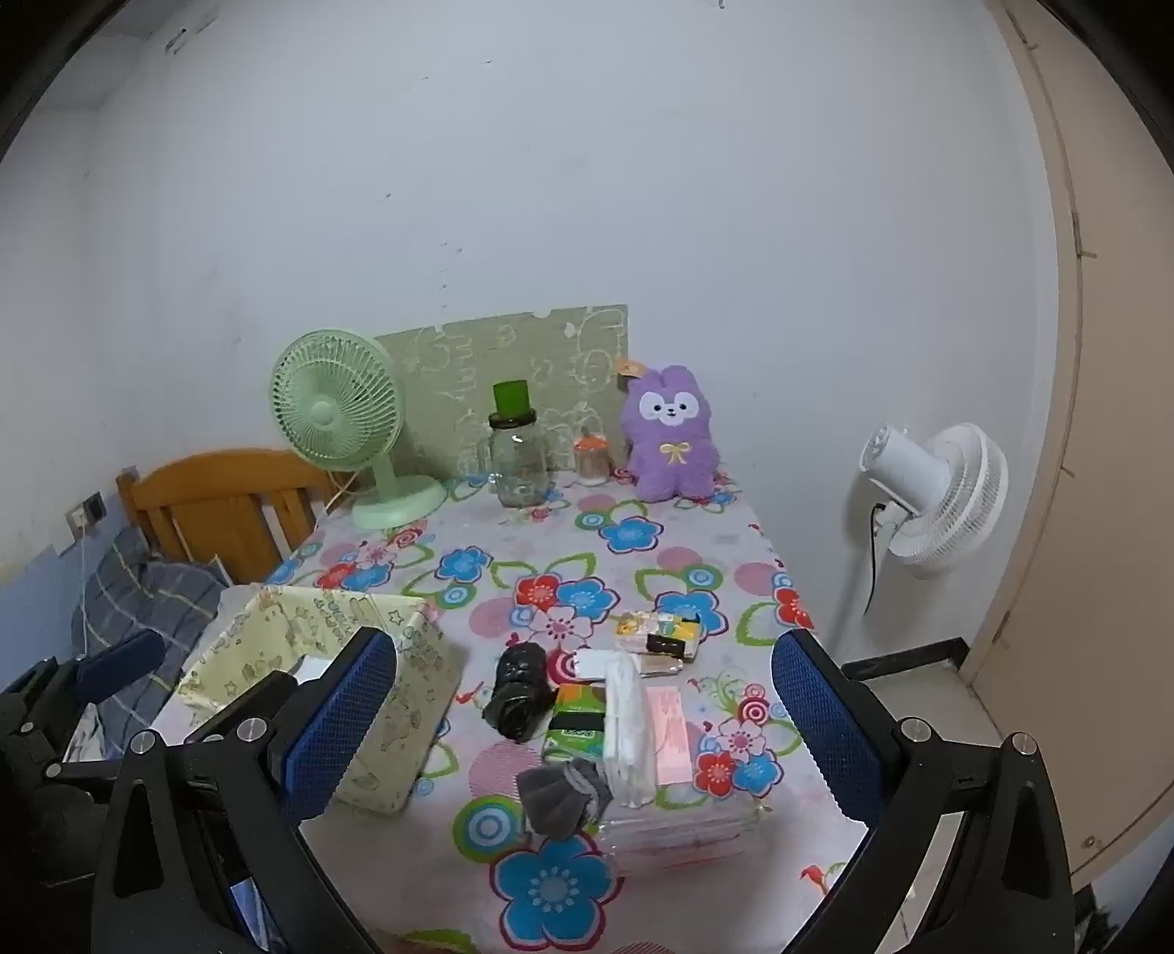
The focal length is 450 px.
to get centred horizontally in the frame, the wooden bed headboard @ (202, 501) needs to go right.
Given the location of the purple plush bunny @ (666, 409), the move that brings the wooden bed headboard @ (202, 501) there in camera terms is 110.3 centimeters right, 13.9 centimeters up and 18.2 centimeters back.
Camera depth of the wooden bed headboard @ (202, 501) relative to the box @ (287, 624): farther.
